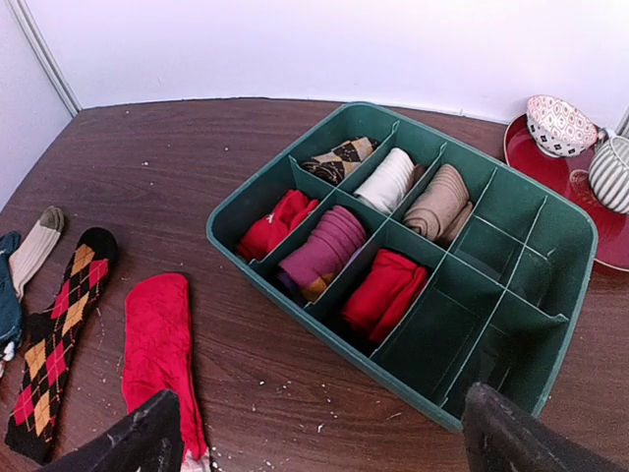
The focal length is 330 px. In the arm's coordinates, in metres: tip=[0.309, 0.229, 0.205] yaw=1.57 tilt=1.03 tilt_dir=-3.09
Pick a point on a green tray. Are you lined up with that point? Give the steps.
Green tray: pixel (236, 231)
Spot straight below the gripper: (343, 430)
Gap right in the picture ≈ -0.093 m
Gap up in the picture ≈ 0.174 m
Picture right, in the arm's axes = (cos(yaw), sin(yaw)) = (cos(1.57), sin(1.57)) = (0.001, 1.000)
Picture up, in the arm's axes = (-sin(yaw), cos(yaw)) = (-1.000, 0.001)
Move = gap right * picture right + gap up * picture up = -0.093 * (0.001, 1.000) + 0.174 * (-1.000, 0.001) = (-0.174, -0.093) m
New position = tip + move = (0.309, 0.229) + (-0.174, -0.093) = (0.135, 0.136) m
Length of the move = sqrt((-0.174)^2 + (-0.093)^2) = 0.197 m
Lined up (within 0.02 m)? 0.197 >= 0.02, so no
